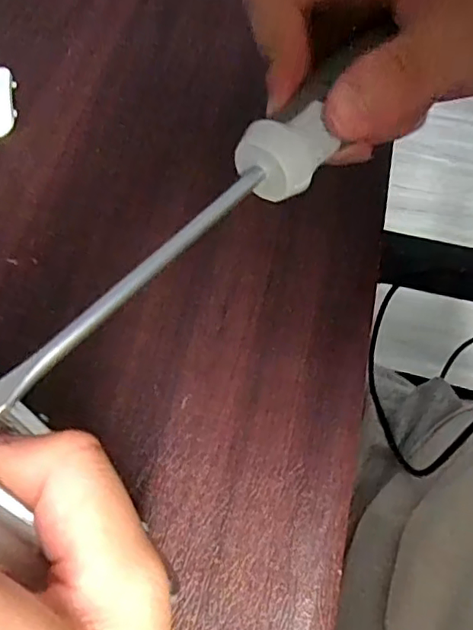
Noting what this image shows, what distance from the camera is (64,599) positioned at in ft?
0.366

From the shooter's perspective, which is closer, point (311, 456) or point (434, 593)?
point (311, 456)

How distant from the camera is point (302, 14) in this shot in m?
0.166

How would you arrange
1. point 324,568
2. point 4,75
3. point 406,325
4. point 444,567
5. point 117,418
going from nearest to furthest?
point 324,568 < point 117,418 < point 444,567 < point 4,75 < point 406,325

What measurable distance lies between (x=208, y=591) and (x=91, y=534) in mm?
189

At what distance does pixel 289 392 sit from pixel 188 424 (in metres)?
0.060

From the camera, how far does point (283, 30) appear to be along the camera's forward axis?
6.50 inches

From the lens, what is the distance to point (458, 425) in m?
0.488

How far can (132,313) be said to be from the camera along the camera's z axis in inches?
13.71

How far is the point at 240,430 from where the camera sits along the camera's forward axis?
316mm

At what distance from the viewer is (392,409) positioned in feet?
1.758

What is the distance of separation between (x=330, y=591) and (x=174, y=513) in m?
0.086

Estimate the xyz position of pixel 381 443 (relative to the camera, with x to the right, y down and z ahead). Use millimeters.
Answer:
(125, 112, 491)

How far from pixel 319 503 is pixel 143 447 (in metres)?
0.100

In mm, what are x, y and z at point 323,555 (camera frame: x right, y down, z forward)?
(44, 122, 289)

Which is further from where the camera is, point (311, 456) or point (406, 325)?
point (406, 325)

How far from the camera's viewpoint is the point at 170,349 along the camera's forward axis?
33.8cm

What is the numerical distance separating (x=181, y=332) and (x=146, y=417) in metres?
0.054

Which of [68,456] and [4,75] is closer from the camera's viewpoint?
[68,456]

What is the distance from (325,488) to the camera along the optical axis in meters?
0.303

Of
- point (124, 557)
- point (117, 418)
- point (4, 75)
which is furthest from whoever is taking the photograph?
point (4, 75)

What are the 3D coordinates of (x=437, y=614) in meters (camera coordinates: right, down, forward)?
(0.125, 0.186, 0.358)

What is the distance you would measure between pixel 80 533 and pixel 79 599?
1.2 cm
